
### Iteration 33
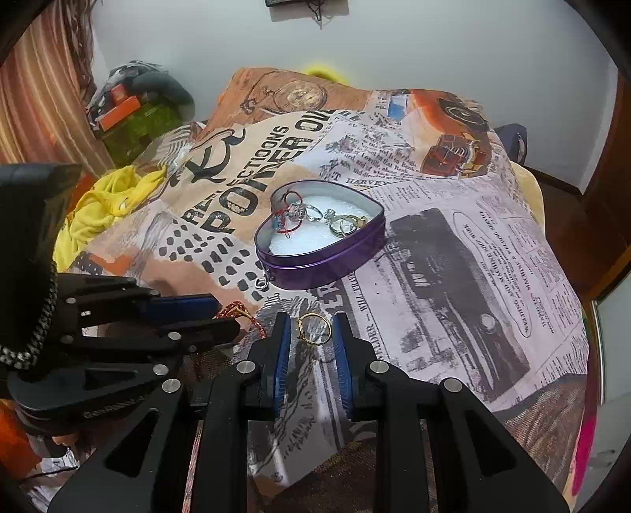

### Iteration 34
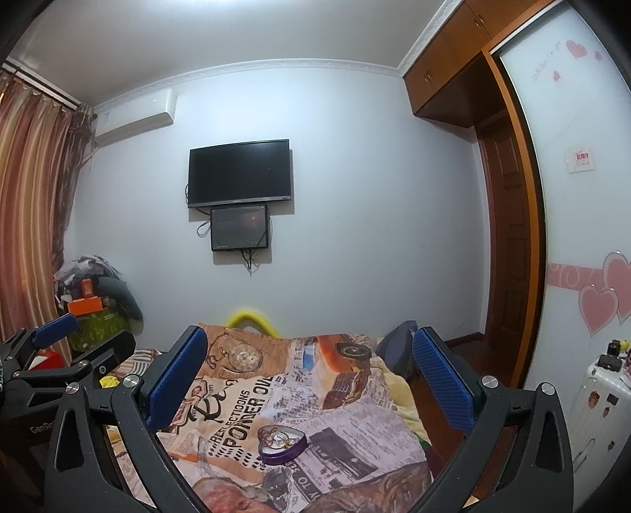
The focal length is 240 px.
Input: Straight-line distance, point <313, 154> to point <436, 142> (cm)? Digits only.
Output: 110
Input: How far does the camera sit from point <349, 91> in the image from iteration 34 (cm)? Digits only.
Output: 163
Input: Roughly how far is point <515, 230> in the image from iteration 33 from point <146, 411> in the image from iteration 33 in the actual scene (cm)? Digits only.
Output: 31
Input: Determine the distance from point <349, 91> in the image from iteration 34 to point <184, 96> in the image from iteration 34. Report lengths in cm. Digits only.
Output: 139
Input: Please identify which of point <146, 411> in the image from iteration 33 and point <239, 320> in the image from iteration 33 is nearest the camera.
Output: point <146, 411> in the image from iteration 33
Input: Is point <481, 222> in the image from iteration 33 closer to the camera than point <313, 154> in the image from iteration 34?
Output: yes
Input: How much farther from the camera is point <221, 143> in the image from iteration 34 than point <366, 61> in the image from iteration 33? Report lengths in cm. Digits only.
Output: 64
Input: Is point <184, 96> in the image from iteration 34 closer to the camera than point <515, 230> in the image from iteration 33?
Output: no
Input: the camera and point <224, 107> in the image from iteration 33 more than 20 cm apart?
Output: yes
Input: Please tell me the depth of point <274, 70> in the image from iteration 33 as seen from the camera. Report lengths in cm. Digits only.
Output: 54
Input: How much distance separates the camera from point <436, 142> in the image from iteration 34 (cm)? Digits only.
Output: 171
